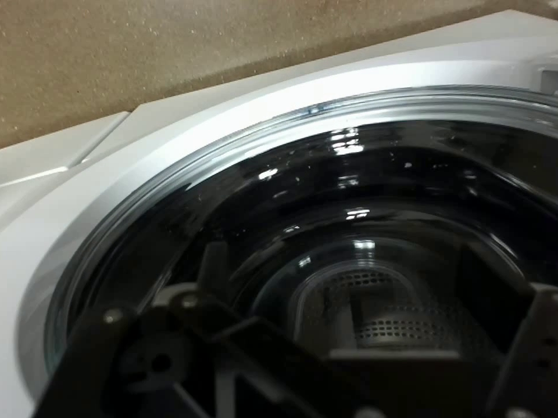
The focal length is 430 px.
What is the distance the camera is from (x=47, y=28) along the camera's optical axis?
76.1cm

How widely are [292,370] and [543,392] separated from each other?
0.04 metres

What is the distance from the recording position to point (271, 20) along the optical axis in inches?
29.66

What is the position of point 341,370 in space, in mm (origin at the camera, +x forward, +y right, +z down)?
(93, 13, 35)

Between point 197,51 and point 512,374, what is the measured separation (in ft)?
2.60

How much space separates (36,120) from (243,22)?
467mm

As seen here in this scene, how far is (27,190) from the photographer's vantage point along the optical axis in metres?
0.58

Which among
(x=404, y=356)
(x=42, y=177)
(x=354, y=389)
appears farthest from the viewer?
(x=42, y=177)

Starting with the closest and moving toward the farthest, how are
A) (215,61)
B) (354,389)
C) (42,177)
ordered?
(354,389), (42,177), (215,61)

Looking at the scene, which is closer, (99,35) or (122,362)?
(122,362)

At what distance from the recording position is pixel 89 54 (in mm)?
784

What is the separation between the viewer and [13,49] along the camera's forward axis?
2.552 feet

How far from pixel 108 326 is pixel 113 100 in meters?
0.82

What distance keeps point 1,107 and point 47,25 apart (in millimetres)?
204

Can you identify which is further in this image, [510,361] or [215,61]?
[215,61]

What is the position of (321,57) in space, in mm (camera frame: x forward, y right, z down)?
(784, 77, -278)

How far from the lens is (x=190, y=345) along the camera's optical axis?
10.4 centimetres

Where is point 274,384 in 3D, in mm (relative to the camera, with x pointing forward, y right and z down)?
(80, -1, 33)

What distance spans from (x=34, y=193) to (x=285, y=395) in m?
0.59

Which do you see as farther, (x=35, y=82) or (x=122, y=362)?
(x=35, y=82)

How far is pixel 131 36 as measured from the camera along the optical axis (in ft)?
2.52

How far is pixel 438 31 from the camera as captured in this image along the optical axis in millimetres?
722

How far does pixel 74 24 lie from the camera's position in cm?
75.6
